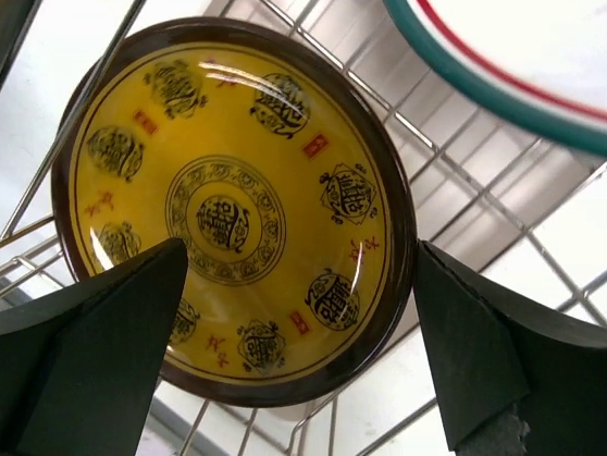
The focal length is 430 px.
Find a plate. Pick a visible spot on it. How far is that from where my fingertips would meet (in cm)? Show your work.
Where the fingertips would meet: pixel (297, 248), depth ≈ 14.9 cm
Plate: pixel (220, 139), depth ≈ 15.6 cm
Ahead = object depth - fingertip depth = 15.6 - 14.9 = 0.7 cm
Right of the fingertips ≈ -2.9 cm
Down from the fingertips ≈ -3.9 cm
Straight-line distance = √(ahead² + right² + down²) = √(0.7² + (-2.9)² + (-3.9)²) = 4.9 cm
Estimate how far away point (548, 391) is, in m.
0.06
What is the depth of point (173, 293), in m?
0.14
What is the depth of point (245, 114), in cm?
15.1
